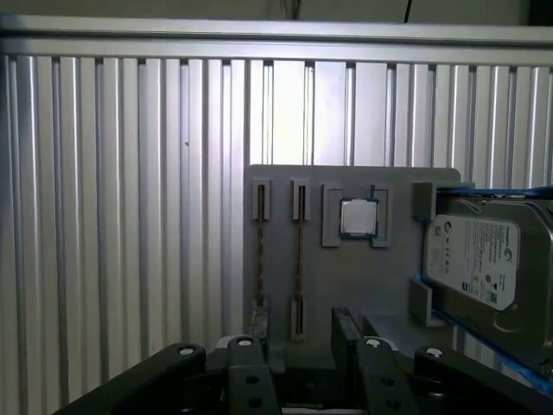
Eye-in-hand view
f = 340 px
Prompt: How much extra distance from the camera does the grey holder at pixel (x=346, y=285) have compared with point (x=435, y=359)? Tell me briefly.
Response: About 222mm.

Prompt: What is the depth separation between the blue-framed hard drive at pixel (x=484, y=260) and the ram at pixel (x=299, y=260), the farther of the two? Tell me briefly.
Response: The ram at pixel (x=299, y=260) is 84mm farther back.

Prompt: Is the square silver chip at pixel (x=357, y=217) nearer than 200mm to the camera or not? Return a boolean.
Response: false

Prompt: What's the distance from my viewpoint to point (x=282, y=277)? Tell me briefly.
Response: 325mm from the camera.

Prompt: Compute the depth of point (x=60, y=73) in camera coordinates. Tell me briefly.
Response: I'd estimate 317mm.

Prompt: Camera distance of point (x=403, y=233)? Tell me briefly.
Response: Depth: 324mm.

